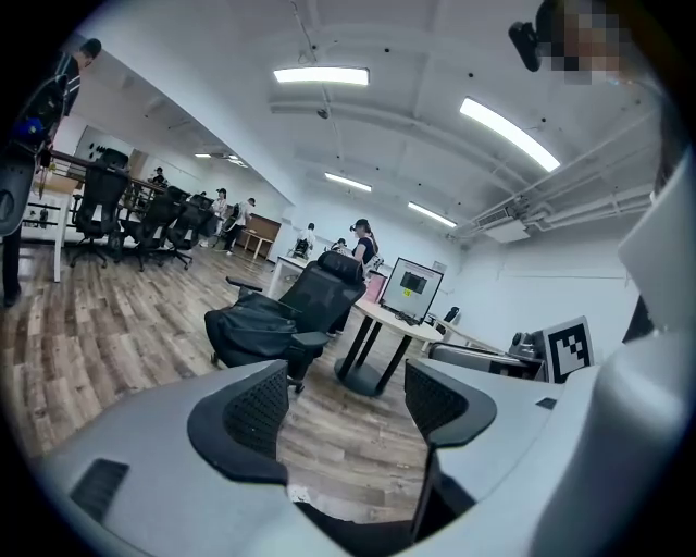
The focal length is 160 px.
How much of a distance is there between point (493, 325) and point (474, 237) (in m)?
2.98

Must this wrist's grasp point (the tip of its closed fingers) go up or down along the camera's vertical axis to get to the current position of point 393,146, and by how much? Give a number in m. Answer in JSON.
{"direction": "up", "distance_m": 2.684}

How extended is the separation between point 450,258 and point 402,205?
2.31 meters

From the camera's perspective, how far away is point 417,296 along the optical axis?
1364 mm

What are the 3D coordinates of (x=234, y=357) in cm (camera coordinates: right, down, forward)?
(-47.3, 33.0, 55.8)

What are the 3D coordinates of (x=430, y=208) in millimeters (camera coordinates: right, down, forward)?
(2198, -1880, 3966)

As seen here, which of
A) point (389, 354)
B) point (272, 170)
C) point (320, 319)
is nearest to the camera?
point (320, 319)

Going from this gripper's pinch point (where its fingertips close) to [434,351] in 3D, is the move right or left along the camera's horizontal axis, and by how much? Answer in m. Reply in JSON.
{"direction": "right", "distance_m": 0.093}

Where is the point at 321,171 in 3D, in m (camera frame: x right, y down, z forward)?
(-0.837, -3.272, 4.475)

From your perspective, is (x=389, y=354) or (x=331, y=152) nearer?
(x=389, y=354)

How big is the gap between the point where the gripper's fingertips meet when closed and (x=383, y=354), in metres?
2.50

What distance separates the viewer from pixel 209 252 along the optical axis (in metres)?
3.16

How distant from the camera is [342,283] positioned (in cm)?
116.0

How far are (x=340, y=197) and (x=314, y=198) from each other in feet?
2.93

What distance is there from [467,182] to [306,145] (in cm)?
397.2

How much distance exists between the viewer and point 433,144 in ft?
6.78

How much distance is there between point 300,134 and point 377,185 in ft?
7.84

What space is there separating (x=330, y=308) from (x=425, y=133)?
313.1cm

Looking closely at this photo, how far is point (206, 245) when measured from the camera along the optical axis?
3.54 m

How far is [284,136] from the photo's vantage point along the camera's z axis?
3.20m

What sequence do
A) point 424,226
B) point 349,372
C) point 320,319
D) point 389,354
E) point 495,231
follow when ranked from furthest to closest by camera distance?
1. point 424,226
2. point 495,231
3. point 389,354
4. point 349,372
5. point 320,319

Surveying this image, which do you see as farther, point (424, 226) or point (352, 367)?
point (424, 226)

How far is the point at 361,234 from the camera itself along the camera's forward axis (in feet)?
6.89

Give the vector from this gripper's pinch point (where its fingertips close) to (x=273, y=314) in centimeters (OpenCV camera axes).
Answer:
(-36.4, 12.3, 61.7)

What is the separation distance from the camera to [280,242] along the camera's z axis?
17.294ft

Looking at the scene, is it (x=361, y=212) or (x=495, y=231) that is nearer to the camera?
(x=495, y=231)

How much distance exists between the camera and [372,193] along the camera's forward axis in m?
4.65
